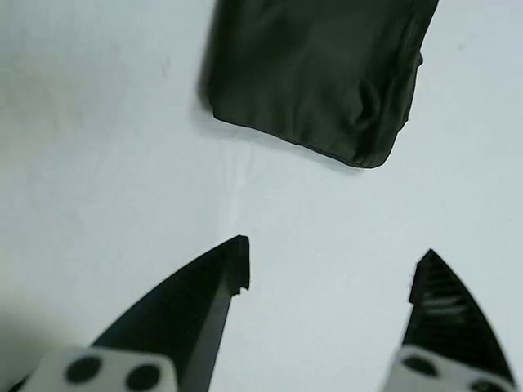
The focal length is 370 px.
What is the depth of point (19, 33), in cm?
25.6
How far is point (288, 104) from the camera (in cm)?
28.4
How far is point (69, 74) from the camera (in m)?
0.27
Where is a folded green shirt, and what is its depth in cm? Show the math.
Position in the image: (319, 73)
Edges: (210, 35), (415, 88)
Span in pixels = sqrt((415 - 210)^2 + (88 - 35)^2) = 212 px
Physical span: about 17.0 cm
Distance from the camera = focal length * physical span / span in pixels = 370 * 17.0 / 212 = 29.7 cm
